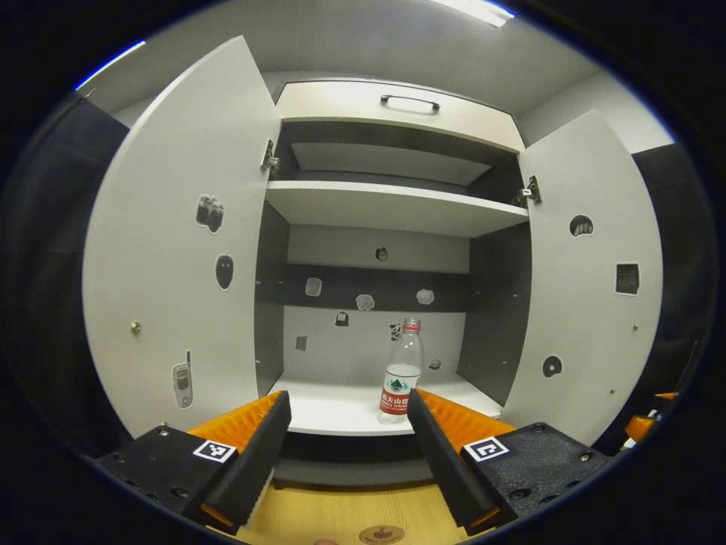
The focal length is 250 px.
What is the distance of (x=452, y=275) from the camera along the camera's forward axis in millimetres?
635

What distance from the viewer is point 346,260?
61.1cm

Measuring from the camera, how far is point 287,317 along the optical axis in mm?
591

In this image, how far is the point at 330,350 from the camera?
1.965 ft

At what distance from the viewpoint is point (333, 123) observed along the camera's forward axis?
1.229 ft

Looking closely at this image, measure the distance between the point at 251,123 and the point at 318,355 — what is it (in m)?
0.60

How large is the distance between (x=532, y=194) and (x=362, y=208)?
334 millimetres

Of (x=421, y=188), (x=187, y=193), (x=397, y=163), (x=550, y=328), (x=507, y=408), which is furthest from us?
(x=421, y=188)

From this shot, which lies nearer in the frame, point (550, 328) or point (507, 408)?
point (550, 328)

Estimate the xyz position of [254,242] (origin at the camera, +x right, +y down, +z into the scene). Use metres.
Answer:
(-0.155, -0.049, 0.320)

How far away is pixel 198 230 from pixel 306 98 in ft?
1.27

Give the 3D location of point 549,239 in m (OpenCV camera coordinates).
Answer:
(0.317, -0.064, 0.317)

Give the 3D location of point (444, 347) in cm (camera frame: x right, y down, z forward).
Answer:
(23.1, 23.6, 62.6)

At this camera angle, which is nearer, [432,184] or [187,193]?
[187,193]

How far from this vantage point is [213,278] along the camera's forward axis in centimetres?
21.4

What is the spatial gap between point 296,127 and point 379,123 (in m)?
0.16

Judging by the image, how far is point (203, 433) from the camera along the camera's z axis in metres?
0.07

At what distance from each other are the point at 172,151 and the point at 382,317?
58.4 centimetres

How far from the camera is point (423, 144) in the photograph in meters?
0.43

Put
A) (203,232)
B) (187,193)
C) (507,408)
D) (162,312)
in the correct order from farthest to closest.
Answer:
(507,408), (203,232), (187,193), (162,312)

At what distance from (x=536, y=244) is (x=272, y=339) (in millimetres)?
563

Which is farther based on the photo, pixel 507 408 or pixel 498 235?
pixel 498 235

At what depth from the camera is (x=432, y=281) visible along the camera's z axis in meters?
0.63
